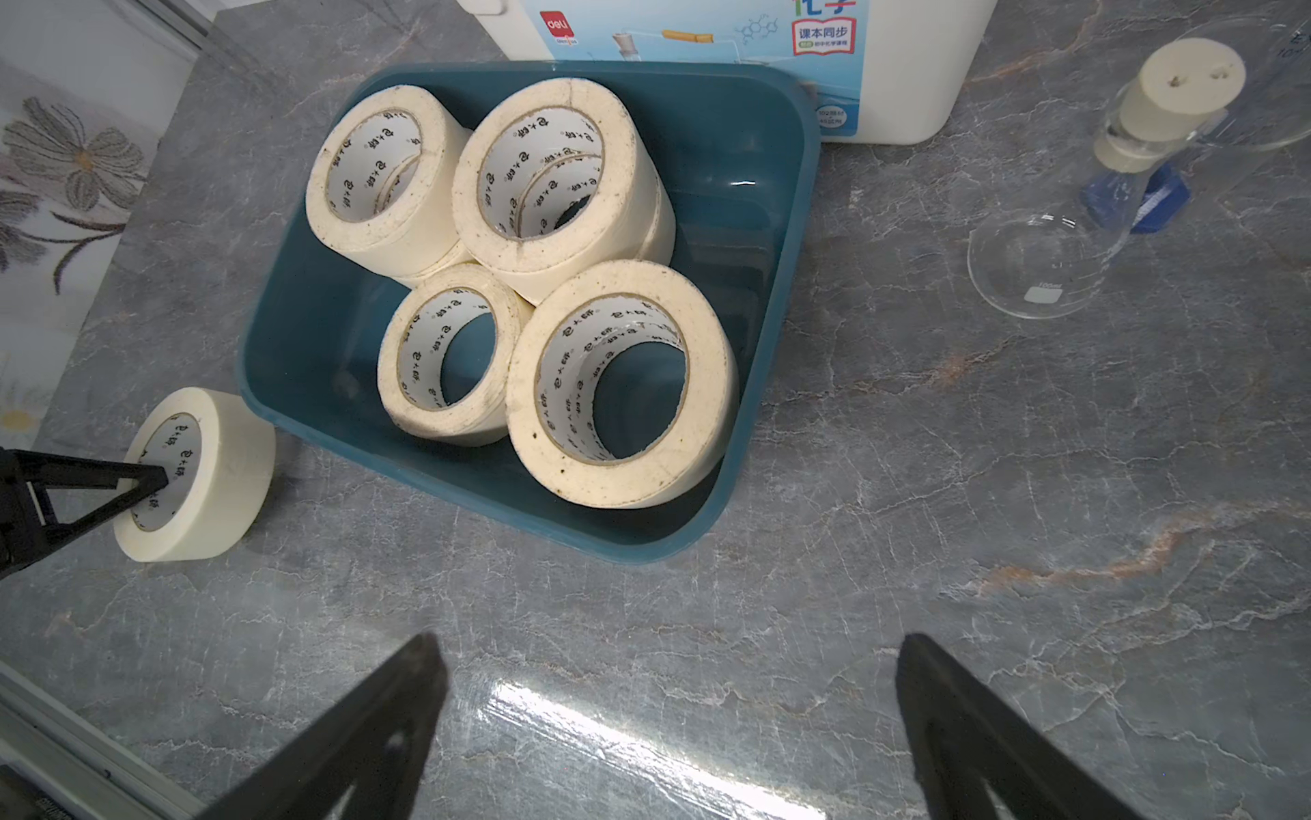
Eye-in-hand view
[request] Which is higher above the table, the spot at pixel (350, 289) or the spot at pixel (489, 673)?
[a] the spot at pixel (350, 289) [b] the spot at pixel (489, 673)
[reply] a
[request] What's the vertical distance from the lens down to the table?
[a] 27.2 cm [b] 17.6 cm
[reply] a
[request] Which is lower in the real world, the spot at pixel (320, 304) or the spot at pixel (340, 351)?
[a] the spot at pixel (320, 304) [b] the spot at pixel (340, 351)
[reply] b
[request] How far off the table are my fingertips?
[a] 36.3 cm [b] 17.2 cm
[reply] b
